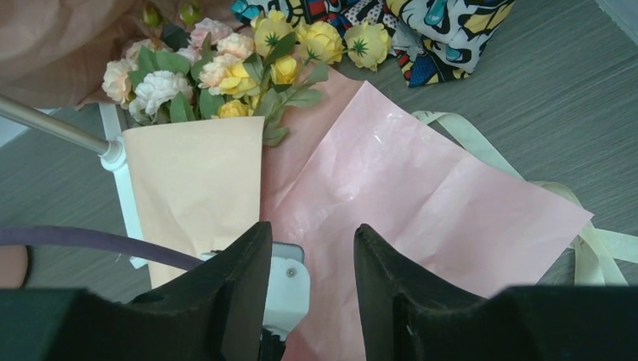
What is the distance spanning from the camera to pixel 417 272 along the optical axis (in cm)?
9.3

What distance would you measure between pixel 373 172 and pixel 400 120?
0.066 m

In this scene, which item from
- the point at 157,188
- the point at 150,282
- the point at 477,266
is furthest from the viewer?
the point at 150,282

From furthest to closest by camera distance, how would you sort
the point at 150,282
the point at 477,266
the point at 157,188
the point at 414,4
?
the point at 150,282
the point at 157,188
the point at 414,4
the point at 477,266

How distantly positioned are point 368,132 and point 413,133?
0.051 m

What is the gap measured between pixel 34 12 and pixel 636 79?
0.616 meters

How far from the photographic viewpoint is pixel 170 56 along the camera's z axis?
48.7cm

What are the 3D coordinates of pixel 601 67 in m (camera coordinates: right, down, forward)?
(0.284, -0.114, 0.370)

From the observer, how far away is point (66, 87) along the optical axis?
1.598 feet

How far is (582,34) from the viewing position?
385 millimetres

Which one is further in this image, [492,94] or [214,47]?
[214,47]

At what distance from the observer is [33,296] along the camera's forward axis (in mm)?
34

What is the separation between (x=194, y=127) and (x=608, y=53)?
0.444 metres

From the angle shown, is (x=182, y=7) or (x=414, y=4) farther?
(x=182, y=7)

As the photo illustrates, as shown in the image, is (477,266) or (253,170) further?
(253,170)

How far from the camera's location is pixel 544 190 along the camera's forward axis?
333 mm

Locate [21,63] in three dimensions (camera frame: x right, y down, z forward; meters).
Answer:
(-0.335, -0.132, 0.411)

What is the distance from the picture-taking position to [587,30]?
1.261 feet

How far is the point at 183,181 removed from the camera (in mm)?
416

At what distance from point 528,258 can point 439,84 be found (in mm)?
210

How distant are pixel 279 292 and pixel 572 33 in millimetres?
403

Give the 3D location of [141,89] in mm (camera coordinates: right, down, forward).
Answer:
(-221, -113, 456)

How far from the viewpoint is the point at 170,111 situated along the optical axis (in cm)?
45.9
